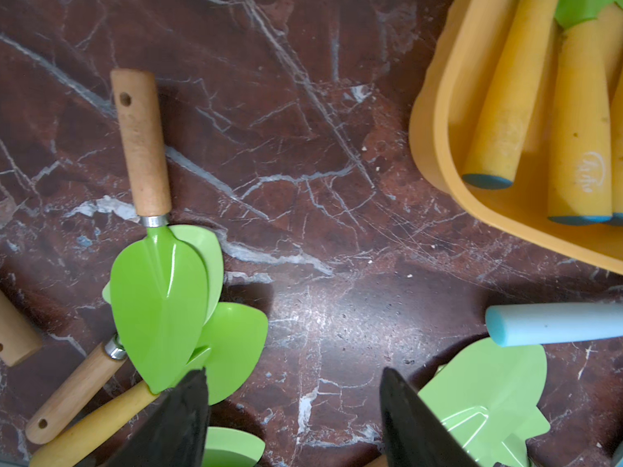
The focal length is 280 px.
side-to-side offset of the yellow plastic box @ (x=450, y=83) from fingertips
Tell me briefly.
About 6.6 cm to the right.
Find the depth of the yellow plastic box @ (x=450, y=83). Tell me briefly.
11.5 cm from the camera.
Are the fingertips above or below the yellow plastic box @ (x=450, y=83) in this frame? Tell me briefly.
The fingertips appear below the yellow plastic box @ (x=450, y=83) in the frame.
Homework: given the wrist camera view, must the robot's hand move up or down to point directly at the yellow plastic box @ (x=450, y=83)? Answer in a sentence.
I'd say up.
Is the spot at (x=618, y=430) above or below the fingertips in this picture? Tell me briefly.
In the picture, the spot at (x=618, y=430) is below the fingertips.
